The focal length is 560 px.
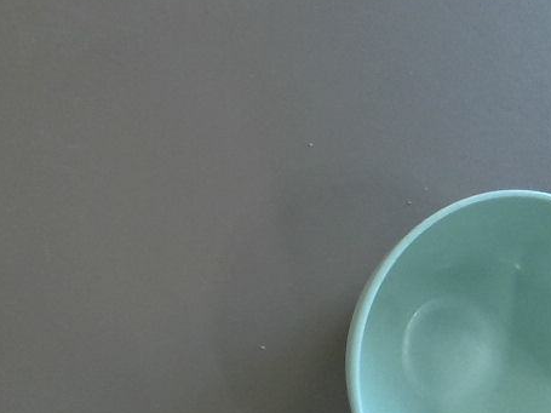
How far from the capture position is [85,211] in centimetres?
25.5

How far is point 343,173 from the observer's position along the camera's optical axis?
0.912ft

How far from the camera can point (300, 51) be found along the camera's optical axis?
0.284 meters

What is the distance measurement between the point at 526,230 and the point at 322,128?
104 mm

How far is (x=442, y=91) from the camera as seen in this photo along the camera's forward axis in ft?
0.963

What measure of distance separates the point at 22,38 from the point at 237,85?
10.1cm

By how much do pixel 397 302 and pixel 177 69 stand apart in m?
0.152

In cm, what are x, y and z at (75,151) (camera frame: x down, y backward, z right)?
(-2.5, -25.9, -9.2)

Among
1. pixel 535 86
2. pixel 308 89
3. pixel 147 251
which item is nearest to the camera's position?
pixel 147 251

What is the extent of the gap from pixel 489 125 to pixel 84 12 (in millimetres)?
208

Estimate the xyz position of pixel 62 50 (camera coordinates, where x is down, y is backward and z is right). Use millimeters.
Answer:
(-73, -265, -99)

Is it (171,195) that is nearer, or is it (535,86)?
(171,195)

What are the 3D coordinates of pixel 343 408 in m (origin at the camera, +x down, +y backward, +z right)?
(0.095, -0.260, 0.032)

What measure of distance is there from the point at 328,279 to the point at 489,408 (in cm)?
9.6

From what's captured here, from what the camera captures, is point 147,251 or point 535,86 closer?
point 147,251

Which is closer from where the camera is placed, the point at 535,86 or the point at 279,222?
the point at 279,222

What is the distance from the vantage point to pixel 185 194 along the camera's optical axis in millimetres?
264

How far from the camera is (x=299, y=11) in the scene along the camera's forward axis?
287 mm

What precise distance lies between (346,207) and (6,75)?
0.170 m

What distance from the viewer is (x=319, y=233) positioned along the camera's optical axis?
0.271 metres

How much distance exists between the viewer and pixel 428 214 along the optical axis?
0.926 feet

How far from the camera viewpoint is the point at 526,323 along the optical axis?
10.45 inches

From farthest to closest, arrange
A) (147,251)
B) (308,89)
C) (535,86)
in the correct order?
1. (535,86)
2. (308,89)
3. (147,251)
